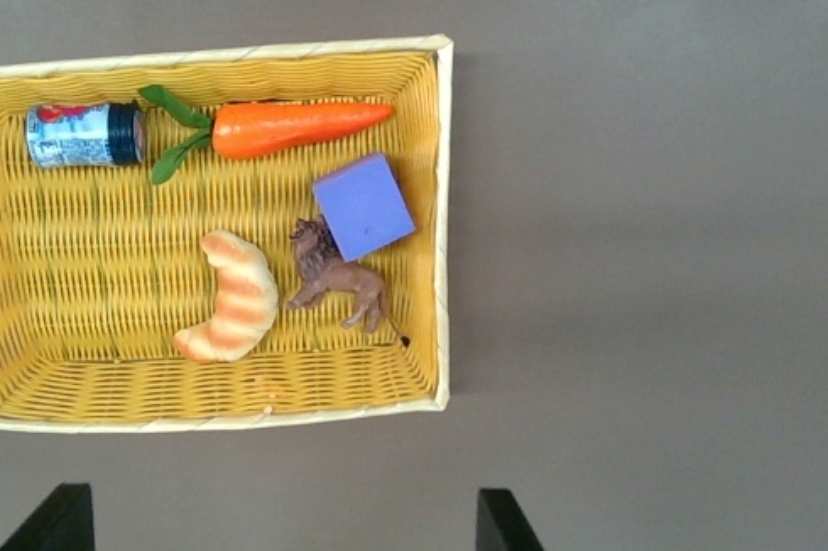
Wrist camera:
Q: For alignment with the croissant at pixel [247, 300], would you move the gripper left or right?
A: Pretty sure it's left.
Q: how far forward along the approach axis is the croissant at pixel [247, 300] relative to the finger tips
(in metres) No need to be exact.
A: About 0.37 metres, forward only.
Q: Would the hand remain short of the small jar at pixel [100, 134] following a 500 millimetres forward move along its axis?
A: No.
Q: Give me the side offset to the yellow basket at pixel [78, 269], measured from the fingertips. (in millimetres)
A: 205 millimetres to the left, approximately.
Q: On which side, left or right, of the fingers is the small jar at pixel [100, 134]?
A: Looks like left.
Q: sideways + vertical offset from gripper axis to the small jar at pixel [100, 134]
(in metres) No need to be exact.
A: It's 0.16 metres to the left and 0.12 metres up in the gripper's frame.
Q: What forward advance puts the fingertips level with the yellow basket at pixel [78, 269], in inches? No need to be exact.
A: Roughly 16 inches ahead of the tips.
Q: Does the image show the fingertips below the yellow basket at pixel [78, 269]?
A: Yes.
